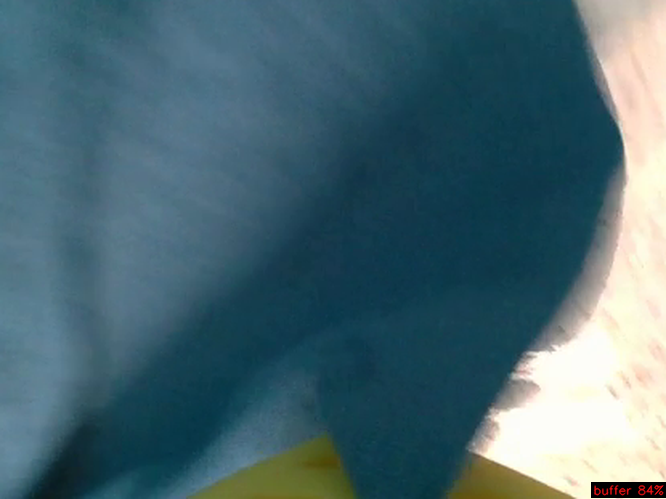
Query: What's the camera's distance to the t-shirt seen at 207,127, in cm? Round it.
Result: 18
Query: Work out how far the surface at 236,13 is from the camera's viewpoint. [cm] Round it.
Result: 16
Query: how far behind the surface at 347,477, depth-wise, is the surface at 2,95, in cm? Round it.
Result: 12
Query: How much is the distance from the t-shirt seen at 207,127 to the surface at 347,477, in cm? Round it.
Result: 12
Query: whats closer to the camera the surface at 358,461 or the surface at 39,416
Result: surface at 358,461
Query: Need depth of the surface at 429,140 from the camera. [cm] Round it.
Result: 16
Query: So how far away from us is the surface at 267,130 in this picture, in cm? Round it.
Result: 17
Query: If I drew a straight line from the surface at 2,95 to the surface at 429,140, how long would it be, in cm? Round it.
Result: 13
